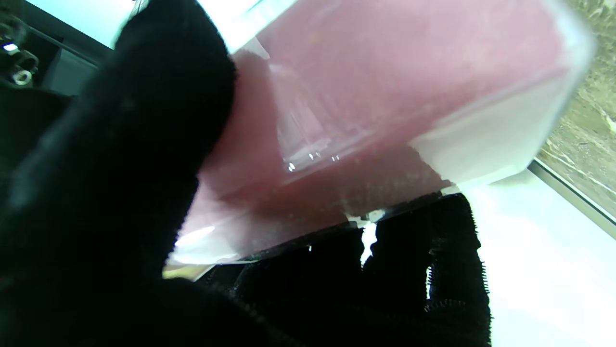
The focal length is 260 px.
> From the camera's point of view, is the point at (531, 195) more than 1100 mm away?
No.
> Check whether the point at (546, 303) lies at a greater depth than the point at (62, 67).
No.
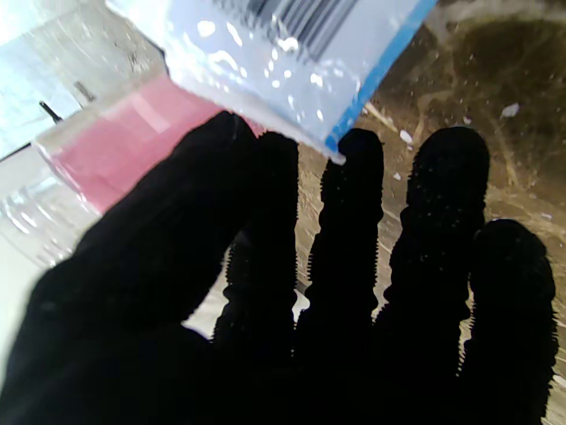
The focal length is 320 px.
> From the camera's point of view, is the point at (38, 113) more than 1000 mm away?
Yes.
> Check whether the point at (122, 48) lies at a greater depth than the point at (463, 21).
Yes.
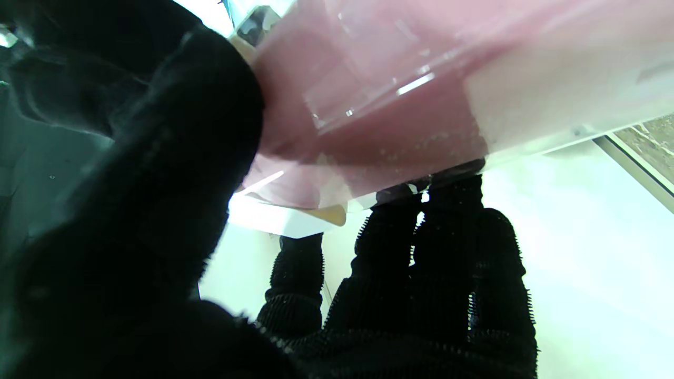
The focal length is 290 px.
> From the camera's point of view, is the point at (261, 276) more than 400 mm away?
Yes.
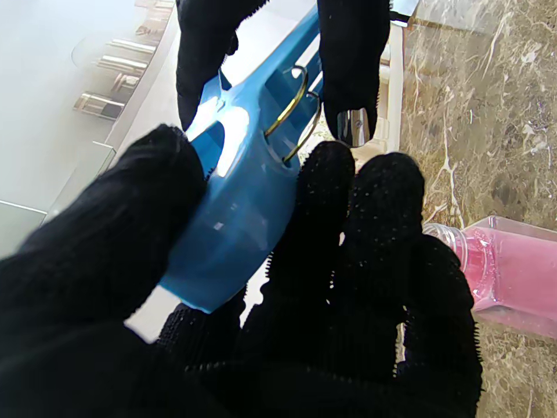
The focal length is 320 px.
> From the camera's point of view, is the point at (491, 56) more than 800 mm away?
No.
